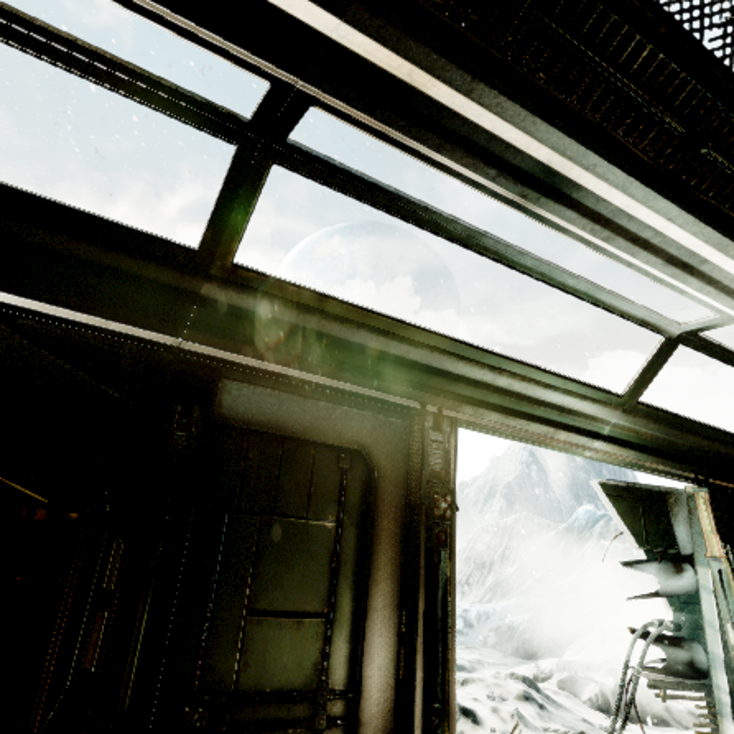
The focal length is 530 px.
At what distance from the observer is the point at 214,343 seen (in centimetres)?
302

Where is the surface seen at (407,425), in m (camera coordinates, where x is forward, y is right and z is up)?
(3.77, 0.27, -0.39)

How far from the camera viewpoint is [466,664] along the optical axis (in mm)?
15396

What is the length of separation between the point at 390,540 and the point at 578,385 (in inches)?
76.5

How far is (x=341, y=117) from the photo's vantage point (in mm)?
2330

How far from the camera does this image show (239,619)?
292 centimetres

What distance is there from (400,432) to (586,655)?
15.1 m

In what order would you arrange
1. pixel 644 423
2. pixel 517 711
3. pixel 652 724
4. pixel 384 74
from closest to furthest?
pixel 384 74 → pixel 644 423 → pixel 517 711 → pixel 652 724

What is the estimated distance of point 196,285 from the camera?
2804 millimetres

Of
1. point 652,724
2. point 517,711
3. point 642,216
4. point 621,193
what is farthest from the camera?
point 652,724

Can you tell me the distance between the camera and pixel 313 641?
3117 mm

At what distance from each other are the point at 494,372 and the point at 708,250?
1500 millimetres

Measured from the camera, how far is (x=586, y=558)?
20.6 metres

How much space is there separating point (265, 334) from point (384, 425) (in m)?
1.08

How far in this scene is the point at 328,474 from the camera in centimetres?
338

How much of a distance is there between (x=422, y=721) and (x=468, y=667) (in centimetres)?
1358

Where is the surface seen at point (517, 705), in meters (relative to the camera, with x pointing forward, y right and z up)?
(7.71, 2.02, -4.56)

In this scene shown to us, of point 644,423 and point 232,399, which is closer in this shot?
point 232,399

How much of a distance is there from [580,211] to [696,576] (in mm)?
4479

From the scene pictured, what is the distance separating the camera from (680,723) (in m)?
9.24

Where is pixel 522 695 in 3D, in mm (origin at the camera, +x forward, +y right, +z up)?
(7903, 2145, -4541)

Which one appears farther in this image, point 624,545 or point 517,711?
point 624,545

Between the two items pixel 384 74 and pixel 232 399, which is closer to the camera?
pixel 384 74
